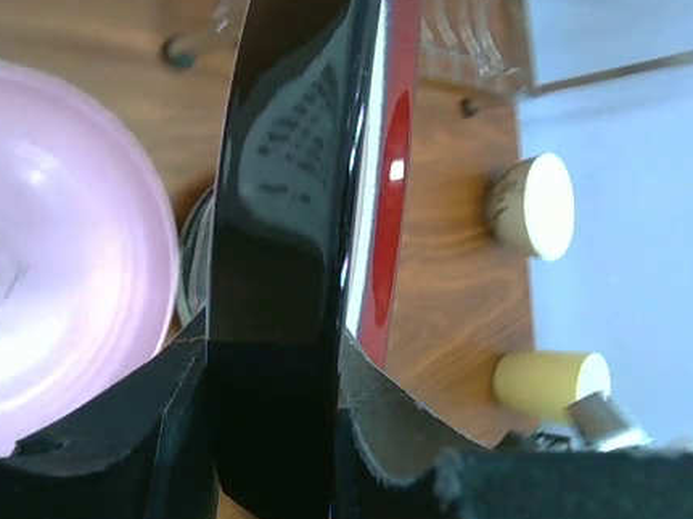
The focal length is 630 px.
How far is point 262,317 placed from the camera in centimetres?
9.4

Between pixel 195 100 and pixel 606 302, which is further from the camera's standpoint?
pixel 606 302

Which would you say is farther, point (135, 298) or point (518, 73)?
point (518, 73)

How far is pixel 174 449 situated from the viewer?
0.261 ft

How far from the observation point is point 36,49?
0.347 metres

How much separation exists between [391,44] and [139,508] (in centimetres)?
18.5

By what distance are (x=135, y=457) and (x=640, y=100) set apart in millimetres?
803

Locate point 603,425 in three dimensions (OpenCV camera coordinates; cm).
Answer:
(13.9, 8.9, 35.3)

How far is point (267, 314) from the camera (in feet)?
0.308

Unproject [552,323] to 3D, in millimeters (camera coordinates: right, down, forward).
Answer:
(269, 83, 848)

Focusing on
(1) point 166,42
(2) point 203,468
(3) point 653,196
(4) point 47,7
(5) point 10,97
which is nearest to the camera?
(2) point 203,468

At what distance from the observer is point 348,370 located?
10.2 cm

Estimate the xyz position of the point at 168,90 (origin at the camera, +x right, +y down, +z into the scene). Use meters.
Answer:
(-0.122, -0.115, 0.414)

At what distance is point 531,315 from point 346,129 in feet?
2.518

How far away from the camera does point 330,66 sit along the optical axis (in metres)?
0.089

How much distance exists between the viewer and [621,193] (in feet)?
2.536

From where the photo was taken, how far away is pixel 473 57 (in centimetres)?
64.5

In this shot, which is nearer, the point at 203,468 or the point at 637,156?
the point at 203,468

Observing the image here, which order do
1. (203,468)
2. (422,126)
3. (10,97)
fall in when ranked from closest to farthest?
(203,468)
(10,97)
(422,126)

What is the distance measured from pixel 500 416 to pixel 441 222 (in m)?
0.252

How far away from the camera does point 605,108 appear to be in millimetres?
774

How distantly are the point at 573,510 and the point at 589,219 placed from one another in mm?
823

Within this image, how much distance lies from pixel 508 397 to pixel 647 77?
406mm
